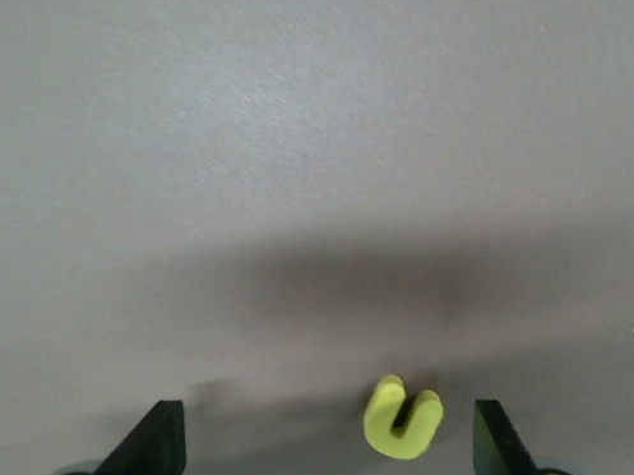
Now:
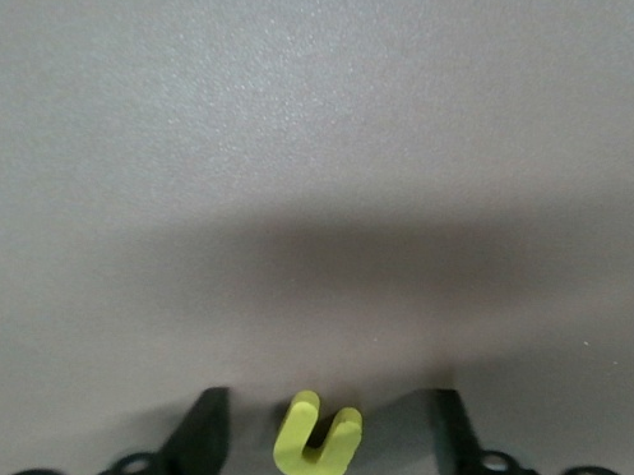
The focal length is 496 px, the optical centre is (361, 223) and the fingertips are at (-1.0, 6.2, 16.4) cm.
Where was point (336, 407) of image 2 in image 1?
[417, 388]
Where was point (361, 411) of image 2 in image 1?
[439, 393]
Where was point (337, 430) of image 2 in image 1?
[419, 410]
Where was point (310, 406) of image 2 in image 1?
[398, 387]
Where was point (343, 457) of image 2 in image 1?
[426, 434]
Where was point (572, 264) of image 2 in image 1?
[605, 268]
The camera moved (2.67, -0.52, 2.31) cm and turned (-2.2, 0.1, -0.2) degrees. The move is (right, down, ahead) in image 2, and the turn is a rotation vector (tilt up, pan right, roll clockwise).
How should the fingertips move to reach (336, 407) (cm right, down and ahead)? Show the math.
Match in image 1: (417, 388)
Lens distortion: small
With the camera's turn undone = (417, 388) rotated by (2.2, -0.1, 0.2) degrees = (415, 367)
Parallax in x = 415 - 336 = 79 px
Pixels from centre = 415 - 361 = 54 px
Depth = (focal length * move right - pixels from centre * move ahead) / parallax = (496 * 2.67 - 54 * 2.31) / 79 = (1324.32 - 124.74) / 79 = 1199.58 / 79 = 15.2 cm
Right of the camera = (x - centre x) * depth / focal length = (336 - 361) * 15.2 / 496 = -0.8 cm
Down from the camera = (y - centre y) * depth / focal length = (407 - 223) * 15.2 / 496 = 5.6 cm
From the fingertips = (right, down, depth) - fingertips = (-0.8, 5.6, 15.2) - (-1.0, 6.2, 16.4) = (0.2, -0.6, -1.2) cm
Between the fingers? yes
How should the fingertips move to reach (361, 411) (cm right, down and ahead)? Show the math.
Match in image 1: (439, 393)
Lens distortion: small
With the camera's turn undone = (439, 393) rotated by (2.2, -0.1, 0.2) degrees = (437, 372)
Parallax in x = 437 - 361 = 76 px
Pixels from centre = 437 - 361 = 76 px
Depth = (focal length * move right - pixels from centre * move ahead) / parallax = (496 * 2.67 - 76 * 2.31) / 76 = (1324.32 - 175.56) / 76 = 1148.76 / 76 = 15.1 cm
Right of the camera = (x - centre x) * depth / focal length = (361 - 361) * 15.1 / 496 = 0.0 cm
Down from the camera = (y - centre y) * depth / focal length = (411 - 223) * 15.1 / 496 = 5.7 cm
From the fingertips = (right, down, depth) - fingertips = (0.0, 5.7, 15.1) - (-1.0, 6.2, 16.4) = (1.0, -0.5, -1.3) cm
Between the fingers? yes
